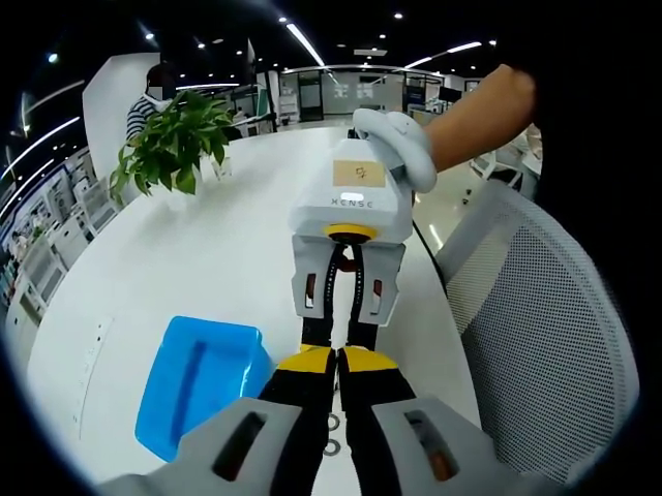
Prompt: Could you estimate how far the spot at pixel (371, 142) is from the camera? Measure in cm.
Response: Somewhere near 10.6 centimeters.

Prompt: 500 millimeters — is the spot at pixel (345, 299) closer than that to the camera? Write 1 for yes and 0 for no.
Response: 1

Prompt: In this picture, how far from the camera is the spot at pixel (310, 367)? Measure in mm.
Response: Its depth is about 86 millimeters.

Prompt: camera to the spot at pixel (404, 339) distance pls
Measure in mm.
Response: About 230 millimeters from the camera.

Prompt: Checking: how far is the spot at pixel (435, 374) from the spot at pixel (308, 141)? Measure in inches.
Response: Close to 46.1 inches.

